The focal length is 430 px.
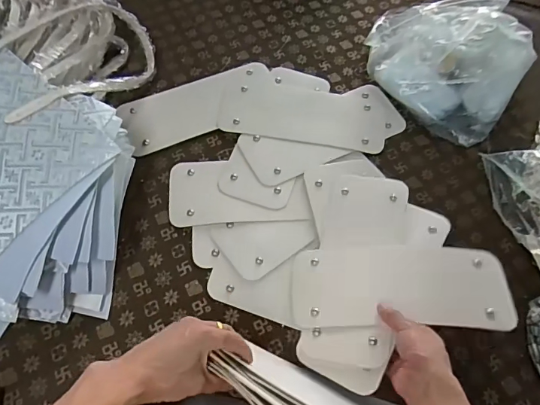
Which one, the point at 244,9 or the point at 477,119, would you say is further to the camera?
the point at 244,9

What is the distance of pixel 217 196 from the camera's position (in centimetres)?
70.4

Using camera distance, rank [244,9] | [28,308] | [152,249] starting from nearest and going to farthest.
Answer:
[28,308] → [152,249] → [244,9]

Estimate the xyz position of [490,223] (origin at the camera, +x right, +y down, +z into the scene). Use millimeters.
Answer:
(358, 34, 697)

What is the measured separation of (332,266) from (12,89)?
20.91 inches

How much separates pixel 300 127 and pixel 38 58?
1.442 ft

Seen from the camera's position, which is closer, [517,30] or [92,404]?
[92,404]

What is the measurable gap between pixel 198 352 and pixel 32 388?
0.279m

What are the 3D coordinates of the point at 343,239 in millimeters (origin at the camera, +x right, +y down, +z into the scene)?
(112, 56, 659)

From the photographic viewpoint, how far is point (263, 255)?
0.660 metres

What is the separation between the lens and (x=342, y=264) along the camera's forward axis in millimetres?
638

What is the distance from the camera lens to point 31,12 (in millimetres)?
696

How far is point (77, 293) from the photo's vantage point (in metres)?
0.602

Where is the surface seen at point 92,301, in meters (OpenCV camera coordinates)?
(-0.253, 0.141, 0.611)

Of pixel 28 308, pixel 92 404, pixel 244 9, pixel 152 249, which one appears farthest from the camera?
pixel 244 9

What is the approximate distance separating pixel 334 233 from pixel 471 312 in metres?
0.216

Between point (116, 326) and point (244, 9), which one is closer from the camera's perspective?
point (116, 326)

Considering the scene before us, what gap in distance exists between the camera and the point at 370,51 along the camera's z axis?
0.843m

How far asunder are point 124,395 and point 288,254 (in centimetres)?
32.3

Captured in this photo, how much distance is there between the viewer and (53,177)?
1.865 ft

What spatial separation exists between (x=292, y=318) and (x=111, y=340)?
257 mm

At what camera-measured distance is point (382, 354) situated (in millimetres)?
548

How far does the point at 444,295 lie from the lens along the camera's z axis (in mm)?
595
